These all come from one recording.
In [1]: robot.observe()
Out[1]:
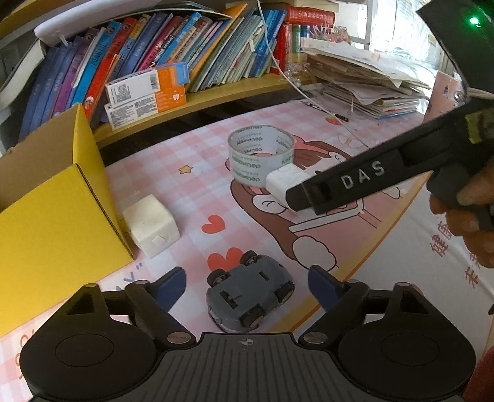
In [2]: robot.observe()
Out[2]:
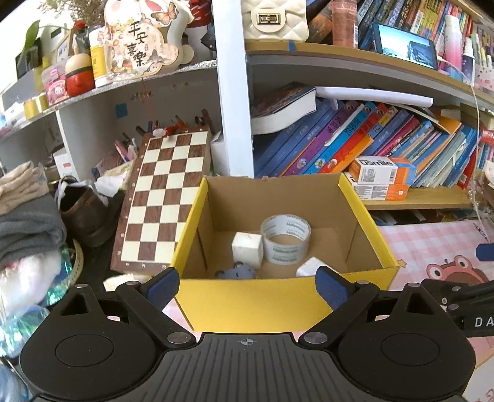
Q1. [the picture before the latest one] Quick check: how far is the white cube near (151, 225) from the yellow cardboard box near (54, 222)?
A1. approximately 9.2 cm

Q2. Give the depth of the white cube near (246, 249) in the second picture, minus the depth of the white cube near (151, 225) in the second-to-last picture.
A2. 13.1 cm

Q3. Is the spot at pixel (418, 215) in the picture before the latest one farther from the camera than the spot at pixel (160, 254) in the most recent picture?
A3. no

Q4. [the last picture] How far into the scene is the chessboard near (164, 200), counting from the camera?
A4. approximately 37.0 cm

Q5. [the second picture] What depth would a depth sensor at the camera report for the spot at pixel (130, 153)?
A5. approximately 54.4 cm

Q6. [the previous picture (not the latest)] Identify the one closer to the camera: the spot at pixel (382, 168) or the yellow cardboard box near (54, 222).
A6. the spot at pixel (382, 168)

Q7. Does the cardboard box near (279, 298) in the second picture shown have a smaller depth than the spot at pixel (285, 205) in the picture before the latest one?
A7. yes

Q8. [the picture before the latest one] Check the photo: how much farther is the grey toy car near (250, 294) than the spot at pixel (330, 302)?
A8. approximately 3.9 cm

